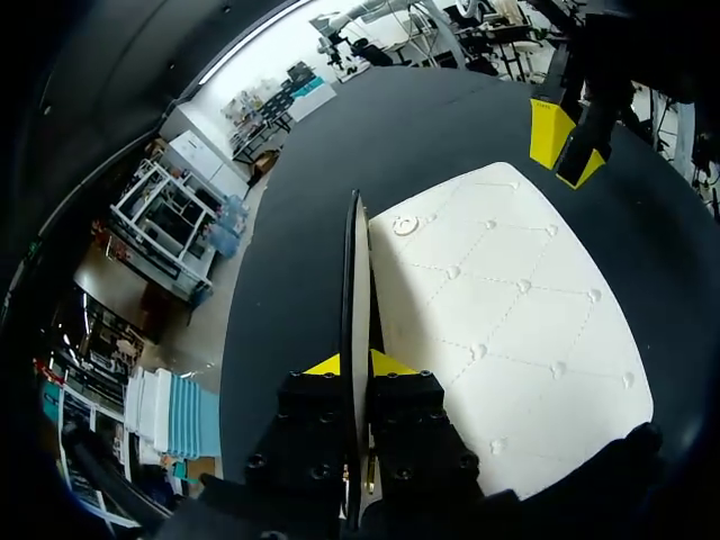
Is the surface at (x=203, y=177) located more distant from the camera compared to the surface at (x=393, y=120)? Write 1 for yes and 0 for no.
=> 1
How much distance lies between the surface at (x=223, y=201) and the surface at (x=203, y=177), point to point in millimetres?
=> Approximately 714 mm
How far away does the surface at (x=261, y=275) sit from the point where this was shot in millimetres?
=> Approximately 392 mm
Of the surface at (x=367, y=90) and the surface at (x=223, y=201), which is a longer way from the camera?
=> The surface at (x=223, y=201)
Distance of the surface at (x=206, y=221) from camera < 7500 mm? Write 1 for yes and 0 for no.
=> 1
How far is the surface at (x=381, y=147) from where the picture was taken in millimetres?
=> Approximately 400 mm
